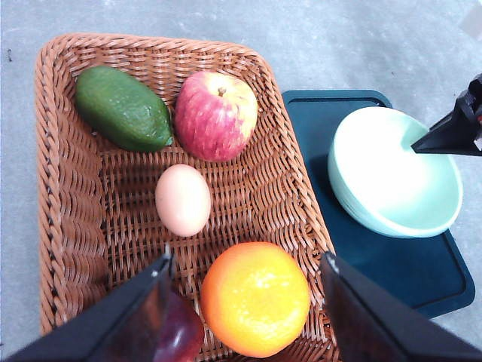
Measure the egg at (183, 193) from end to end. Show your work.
Actual size ≈ 5.7 cm
Edge pixels: (183, 164), (183, 236)
Size in pixels = 236 - 164 = 72 px
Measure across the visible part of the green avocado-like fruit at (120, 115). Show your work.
Actual size ≈ 5.2 cm
Edge pixels: (106, 136), (143, 84)
Size in pixels = sqrt((143 - 106)^2 + (136 - 84)^2) = 64 px
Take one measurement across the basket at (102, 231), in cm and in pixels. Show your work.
Actual size ≈ 19.7 cm
Edge pixels: (39, 201), (313, 194)
Size in pixels = sqrt((313 - 39)^2 + (201 - 194)^2) = 274 px
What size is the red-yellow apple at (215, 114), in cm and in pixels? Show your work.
Actual size ≈ 7.4 cm
Edge pixels: (206, 160), (223, 75)
Size in pixels = sqrt((223 - 206)^2 + (160 - 75)^2) = 87 px
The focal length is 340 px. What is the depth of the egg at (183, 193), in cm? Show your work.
Depth = focal length * actual size / size in pixels = 340 * 5.7 / 72 = 26.9 cm
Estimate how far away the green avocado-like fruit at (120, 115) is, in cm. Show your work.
Depth = focal length * actual size / size in pixels = 340 * 5.2 / 64 = 27.6 cm
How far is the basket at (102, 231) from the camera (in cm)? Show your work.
Depth = focal length * actual size / size in pixels = 340 * 19.7 / 274 = 24.4 cm
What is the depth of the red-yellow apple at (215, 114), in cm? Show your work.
Depth = focal length * actual size / size in pixels = 340 * 7.4 / 87 = 28.9 cm
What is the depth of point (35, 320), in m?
0.243
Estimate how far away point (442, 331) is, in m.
0.077
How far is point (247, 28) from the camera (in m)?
0.443
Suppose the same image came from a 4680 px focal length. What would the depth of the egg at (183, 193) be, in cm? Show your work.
Depth = focal length * actual size / size in pixels = 4680 * 5.7 / 72 = 370.5 cm
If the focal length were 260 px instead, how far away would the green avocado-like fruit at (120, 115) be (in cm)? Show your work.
Depth = focal length * actual size / size in pixels = 260 * 5.2 / 64 = 21.1 cm
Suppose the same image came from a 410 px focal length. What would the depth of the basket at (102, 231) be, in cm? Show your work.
Depth = focal length * actual size / size in pixels = 410 * 19.7 / 274 = 29.5 cm
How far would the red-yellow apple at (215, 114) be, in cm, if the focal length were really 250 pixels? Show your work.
Depth = focal length * actual size / size in pixels = 250 * 7.4 / 87 = 21.3 cm
